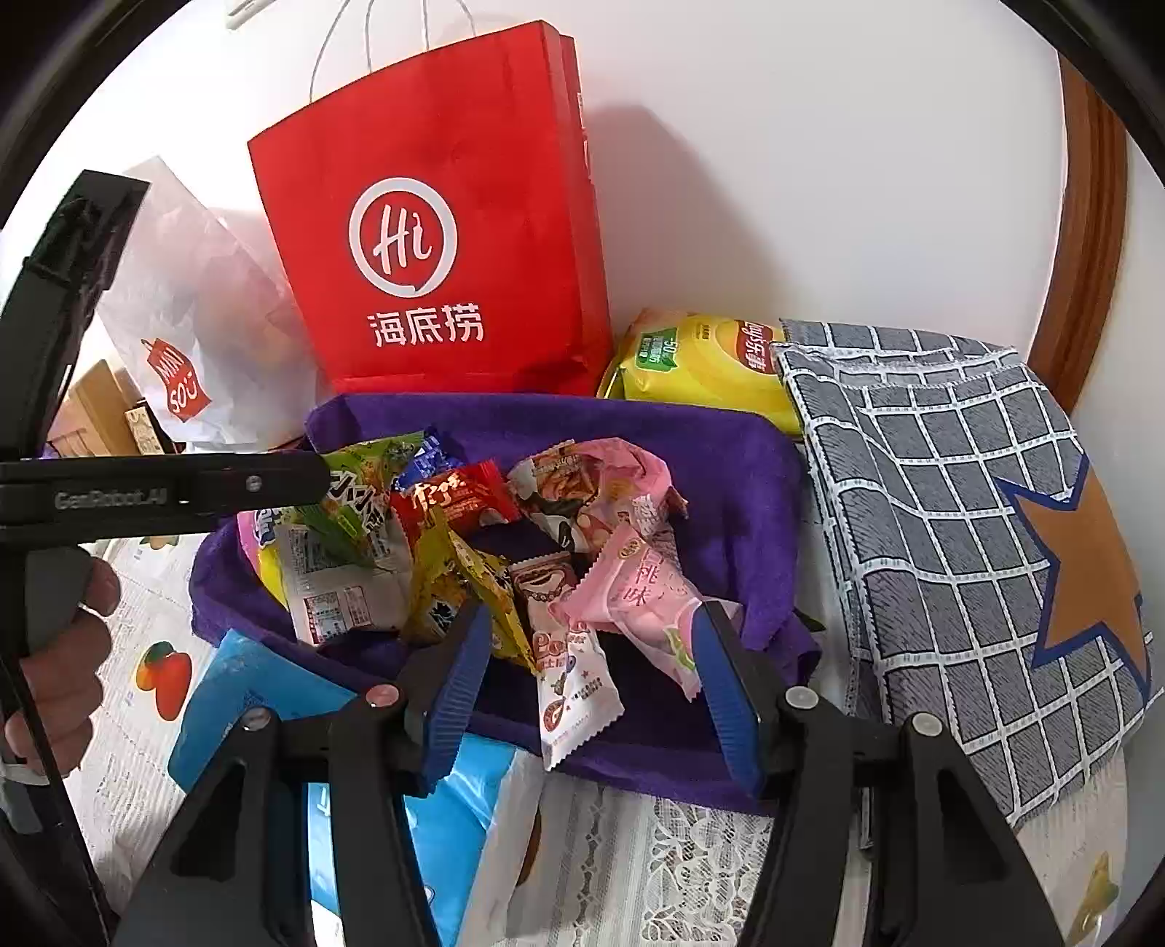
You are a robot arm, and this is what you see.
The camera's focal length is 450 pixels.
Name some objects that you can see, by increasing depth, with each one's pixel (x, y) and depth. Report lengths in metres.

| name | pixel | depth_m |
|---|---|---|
| blue plastic package | [450, 827] | 0.102 |
| pink snack package | [579, 697] | 0.136 |
| yellow snack package | [445, 566] | 0.160 |
| pink snack package | [632, 586] | 0.173 |
| green snack package | [351, 521] | 0.178 |
| white snack wrapper | [328, 598] | 0.187 |
| pink snack package | [579, 494] | 0.196 |
| red paper bag | [433, 220] | 0.218 |
| purple cloth basket | [740, 477] | 0.242 |
| red snack package | [471, 497] | 0.248 |
| blue snack wrapper | [437, 454] | 0.287 |
| yellow snack package | [703, 360] | 0.294 |

